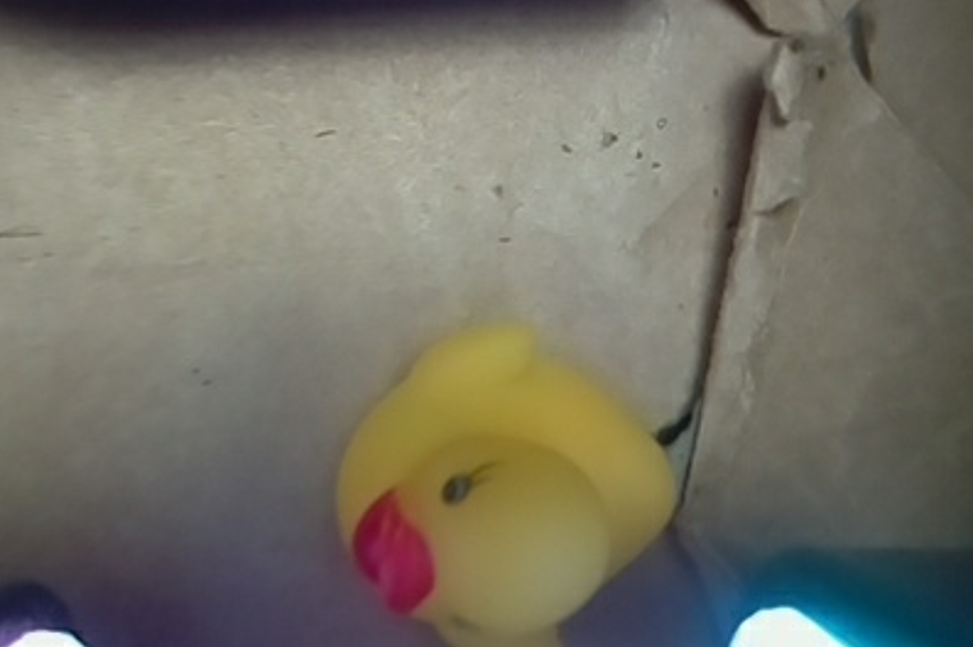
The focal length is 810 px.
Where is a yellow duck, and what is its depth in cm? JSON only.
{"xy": [501, 488], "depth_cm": 6.8}
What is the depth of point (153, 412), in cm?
8.9
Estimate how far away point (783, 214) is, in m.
0.089
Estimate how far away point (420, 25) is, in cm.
8.7
